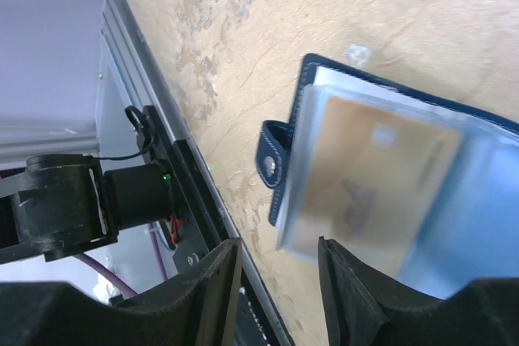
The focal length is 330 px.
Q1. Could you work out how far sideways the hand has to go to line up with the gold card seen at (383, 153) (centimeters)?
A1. My estimate is 4.5 cm right.

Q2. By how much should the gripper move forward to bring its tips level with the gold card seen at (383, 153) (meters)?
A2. 0.024 m or so.

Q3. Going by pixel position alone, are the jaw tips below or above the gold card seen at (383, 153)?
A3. The jaw tips appear below the gold card seen at (383, 153) in the image.

